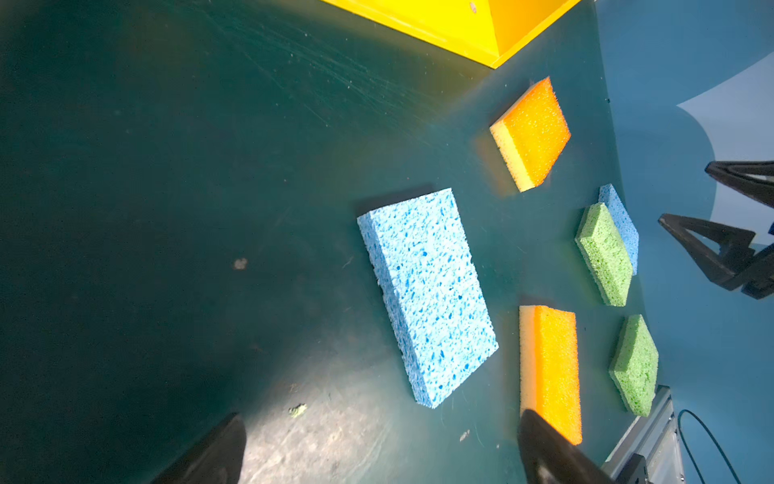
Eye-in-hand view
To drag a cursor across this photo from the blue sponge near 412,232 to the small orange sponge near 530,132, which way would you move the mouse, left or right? right
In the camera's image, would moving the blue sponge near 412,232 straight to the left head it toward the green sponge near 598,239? no
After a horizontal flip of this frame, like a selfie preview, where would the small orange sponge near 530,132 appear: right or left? left
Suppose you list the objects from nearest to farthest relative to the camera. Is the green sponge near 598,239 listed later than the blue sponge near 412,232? yes
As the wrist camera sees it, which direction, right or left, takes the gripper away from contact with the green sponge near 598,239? left
